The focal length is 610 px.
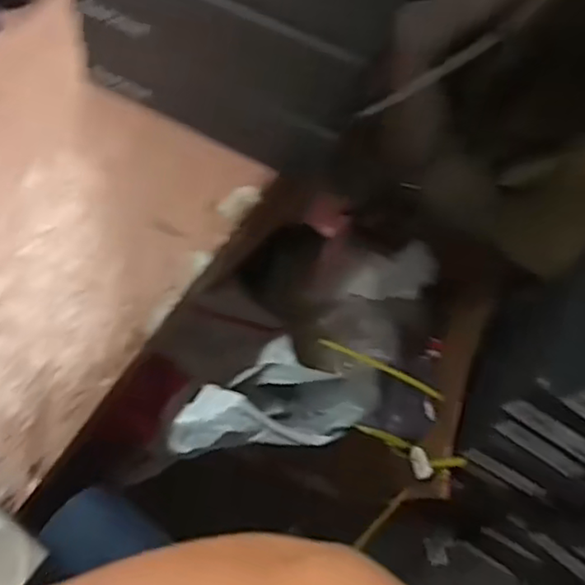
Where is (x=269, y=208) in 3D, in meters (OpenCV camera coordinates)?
(-0.035, -0.100, 0.716)

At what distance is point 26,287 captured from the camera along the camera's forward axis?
56.5cm

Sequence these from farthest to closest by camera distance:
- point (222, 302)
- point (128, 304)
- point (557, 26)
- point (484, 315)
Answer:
1. point (484, 315)
2. point (222, 302)
3. point (557, 26)
4. point (128, 304)

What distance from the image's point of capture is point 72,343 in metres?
0.550

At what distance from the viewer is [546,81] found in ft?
2.439

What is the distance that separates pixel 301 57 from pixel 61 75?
0.313m

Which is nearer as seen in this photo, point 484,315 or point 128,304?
point 128,304

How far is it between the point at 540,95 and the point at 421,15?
6.23 inches

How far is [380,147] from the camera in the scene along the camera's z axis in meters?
0.946

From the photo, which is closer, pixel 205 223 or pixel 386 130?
pixel 205 223

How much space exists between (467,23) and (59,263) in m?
0.532

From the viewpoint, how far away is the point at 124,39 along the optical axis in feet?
1.928

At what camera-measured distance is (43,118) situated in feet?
2.121

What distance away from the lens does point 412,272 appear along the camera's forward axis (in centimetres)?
100.3

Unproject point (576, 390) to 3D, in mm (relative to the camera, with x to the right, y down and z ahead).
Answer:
(253, 88, 690)

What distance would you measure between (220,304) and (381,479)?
1.243 ft

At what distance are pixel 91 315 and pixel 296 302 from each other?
412mm

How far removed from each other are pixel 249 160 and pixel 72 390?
12.51 inches

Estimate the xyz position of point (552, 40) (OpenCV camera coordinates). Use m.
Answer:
(0.258, -0.272, 0.719)

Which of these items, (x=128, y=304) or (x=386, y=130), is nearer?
(x=128, y=304)

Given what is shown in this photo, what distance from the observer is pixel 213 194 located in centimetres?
65.8

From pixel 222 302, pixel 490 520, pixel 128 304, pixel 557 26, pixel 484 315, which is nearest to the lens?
pixel 128 304

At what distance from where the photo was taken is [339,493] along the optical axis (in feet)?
3.451
